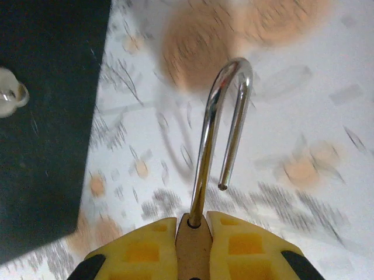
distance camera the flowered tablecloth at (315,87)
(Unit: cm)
About 8.8 cm from the camera.
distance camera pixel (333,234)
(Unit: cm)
About 8.8 cm from the camera.
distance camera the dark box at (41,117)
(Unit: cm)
About 13.3 cm from the camera.
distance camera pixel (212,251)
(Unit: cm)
About 6.5 cm from the camera.
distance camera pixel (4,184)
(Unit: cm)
About 12.7 cm from the camera.
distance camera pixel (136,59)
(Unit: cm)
About 13.7 cm from the camera.
